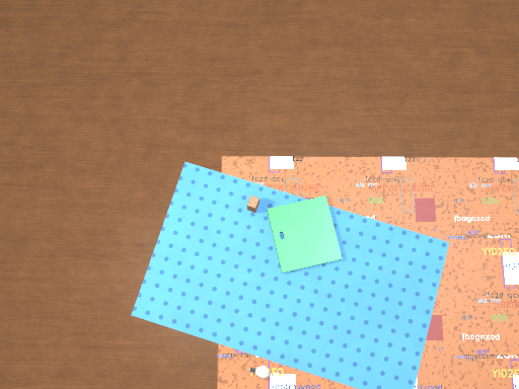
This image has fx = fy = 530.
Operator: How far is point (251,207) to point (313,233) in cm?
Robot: 14
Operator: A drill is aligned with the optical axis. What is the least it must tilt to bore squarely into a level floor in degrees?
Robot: 11
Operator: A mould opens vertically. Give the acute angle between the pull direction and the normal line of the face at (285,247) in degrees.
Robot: 0
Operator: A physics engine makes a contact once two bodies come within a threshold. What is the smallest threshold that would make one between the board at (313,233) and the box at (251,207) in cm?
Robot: 2
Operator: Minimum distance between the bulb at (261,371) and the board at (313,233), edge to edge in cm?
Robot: 19
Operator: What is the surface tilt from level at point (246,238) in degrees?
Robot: 0
